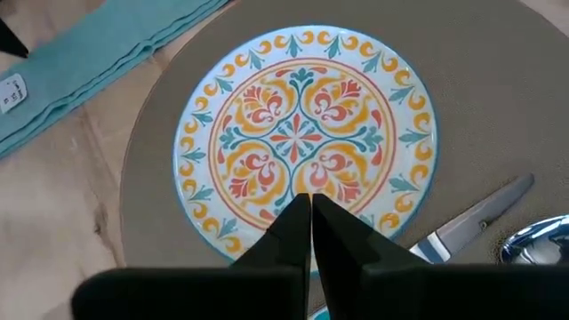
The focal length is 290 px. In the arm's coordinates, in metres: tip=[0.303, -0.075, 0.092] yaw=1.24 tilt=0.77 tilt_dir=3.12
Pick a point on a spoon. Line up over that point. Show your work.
Spoon: at (538, 244)
Spot straight below the gripper: (340, 237)
Offset right in the picture: about 0.104 m
Offset up in the picture: about -0.009 m
Picture right, in the arm's axes = (cos(yaw), sin(yaw)) = (cos(1.24), sin(1.24)) = (0.325, 0.946)
Picture up, in the arm's axes = (-sin(yaw), cos(yaw)) = (-0.946, 0.325)
Move = offset right * picture right + offset up * picture up = 0.104 * (0.325, 0.946) + (-0.009) * (-0.946, 0.325) = (0.042, 0.095) m
Goal = tip + move = (0.303, -0.075) + (0.042, 0.095) = (0.345, 0.020) m
Distance to move = sqrt(0.042^2 + 0.095^2) = 0.104 m
Lined up before moving (within 0.02 m)? 0.104 >= 0.02, so no
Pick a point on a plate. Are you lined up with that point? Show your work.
Plate: at (307, 120)
Spot straight below the gripper: (340, 237)
Offset right in the picture: about -0.019 m
Offset up in the picture: about 0.091 m
Picture right, in the arm's axes = (cos(yaw), sin(yaw)) = (cos(1.24), sin(1.24)) = (0.325, 0.946)
Picture up, in the arm's axes = (-sin(yaw), cos(yaw)) = (-0.946, 0.325)
Move = offset right * picture right + offset up * picture up = -0.019 * (0.325, 0.946) + 0.091 * (-0.946, 0.325) = (-0.092, 0.012) m
Goal = tip + move = (0.303, -0.075) + (-0.092, 0.012) = (0.211, -0.063) m
Distance to move = sqrt((-0.092)^2 + 0.012^2) = 0.093 m
Lined up (within 0.02 m)? 0.093 >= 0.02, so no
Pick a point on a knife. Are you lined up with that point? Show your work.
Knife: at (453, 236)
Spot straight below the gripper: (340, 237)
Offset right in the picture: about 0.072 m
Offset up in the picture: about -0.001 m
Picture right, in the arm's axes = (cos(yaw), sin(yaw)) = (cos(1.24), sin(1.24)) = (0.325, 0.946)
Picture up, in the arm's axes = (-sin(yaw), cos(yaw)) = (-0.946, 0.325)
Move = offset right * picture right + offset up * picture up = 0.072 * (0.325, 0.946) + (-0.001) * (-0.946, 0.325) = (0.024, 0.068) m
Goal = tip + move = (0.303, -0.075) + (0.024, 0.068) = (0.327, -0.007) m
Distance to move = sqrt(0.024^2 + 0.068^2) = 0.072 m
Lined up (within 0.02 m)? 0.072 >= 0.02, so no
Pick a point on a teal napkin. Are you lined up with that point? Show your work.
Teal napkin: at (69, 68)
Spot straight below the gripper: (340, 237)
Offset right in the picture: about -0.308 m
Offset up in the picture: about 0.203 m
Picture right, in the arm's axes = (cos(yaw), sin(yaw)) = (cos(1.24), sin(1.24)) = (0.325, 0.946)
Picture up, in the arm's axes = (-sin(yaw), cos(yaw)) = (-0.946, 0.325)
Move = offset right * picture right + offset up * picture up = -0.308 * (0.325, 0.946) + 0.203 * (-0.946, 0.325) = (-0.292, -0.225) m
Goal = tip + move = (0.303, -0.075) + (-0.292, -0.225) = (0.011, -0.300) m
Distance to move = sqrt((-0.292)^2 + (-0.225)^2) = 0.369 m
Lined up (within 0.02 m)? 0.369 >= 0.02, so no
